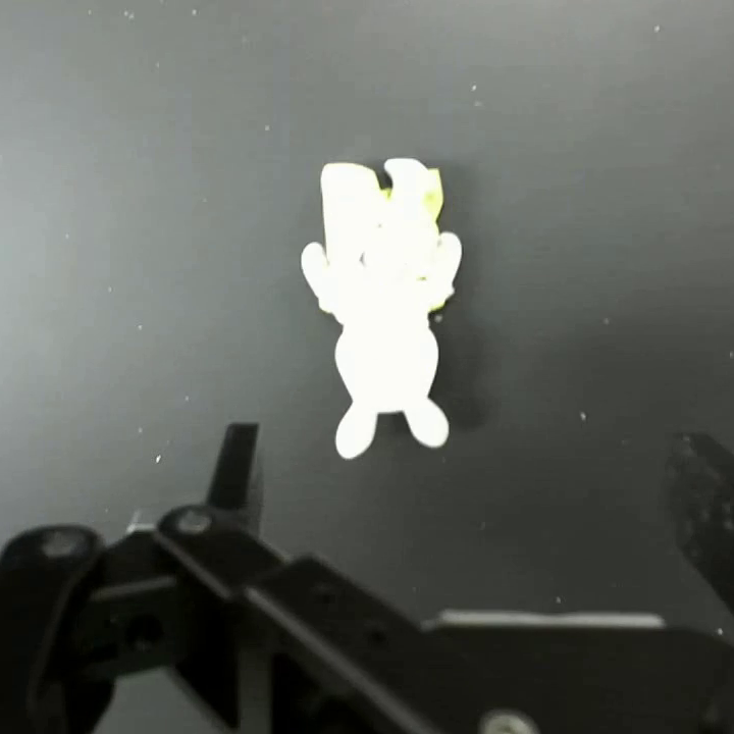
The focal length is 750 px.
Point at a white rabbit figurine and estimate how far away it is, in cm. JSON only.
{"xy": [383, 268], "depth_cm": 24.5}
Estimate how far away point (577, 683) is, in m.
0.086
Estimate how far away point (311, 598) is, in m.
0.091
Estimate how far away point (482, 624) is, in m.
0.095
